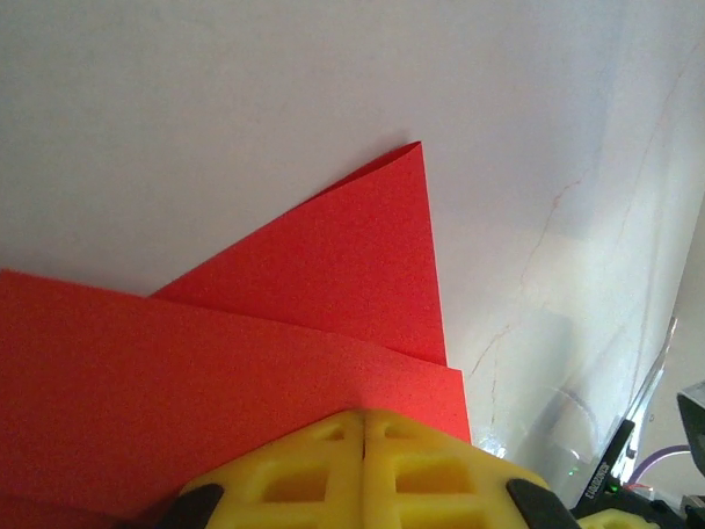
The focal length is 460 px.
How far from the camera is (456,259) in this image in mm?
109

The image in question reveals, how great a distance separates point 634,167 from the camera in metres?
0.215

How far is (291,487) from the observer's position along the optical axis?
0.073 m

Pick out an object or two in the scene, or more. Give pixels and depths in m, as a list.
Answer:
- red layers [276,335]: 0.072 m

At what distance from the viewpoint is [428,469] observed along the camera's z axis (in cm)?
7.1

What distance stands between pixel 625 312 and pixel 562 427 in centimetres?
9.9

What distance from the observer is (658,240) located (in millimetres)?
319

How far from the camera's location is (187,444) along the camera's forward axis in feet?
0.212

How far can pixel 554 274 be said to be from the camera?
0.166m

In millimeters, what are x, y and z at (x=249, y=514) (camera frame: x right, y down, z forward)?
(-13, 32, 58)

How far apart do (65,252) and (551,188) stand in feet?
0.439

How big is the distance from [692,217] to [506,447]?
39.0 cm

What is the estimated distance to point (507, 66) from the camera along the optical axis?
10.3 centimetres

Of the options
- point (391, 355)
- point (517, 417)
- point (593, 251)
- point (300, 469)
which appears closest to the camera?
point (300, 469)

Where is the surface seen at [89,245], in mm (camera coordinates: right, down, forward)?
(-28, -2, 49)

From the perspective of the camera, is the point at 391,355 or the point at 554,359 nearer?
the point at 391,355

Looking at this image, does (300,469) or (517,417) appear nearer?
(300,469)
